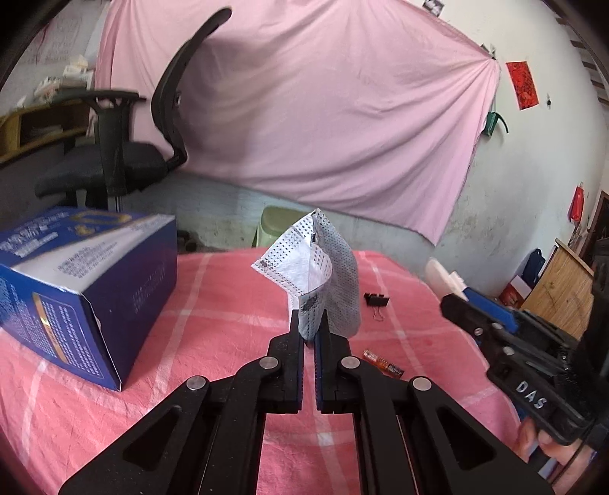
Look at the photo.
<question>Depth estimate for pixel [462, 228], please. Measure in m. Answer in a sentence.</question>
<answer>The depth is 1.170 meters.</answer>
<question>Depth estimate for pixel [285, 436], please. Measure in m. Answer in a sentence.</question>
<answer>The depth is 0.109 meters.</answer>
<question>Depth estimate for pixel [191, 412], please. Measure in m. Answer in a sentence.</question>
<answer>The depth is 0.050 meters.</answer>
<question>Depth estimate for pixel [425, 297], please. Measure in m. Answer in a sentence.</question>
<answer>The depth is 0.288 meters.</answer>
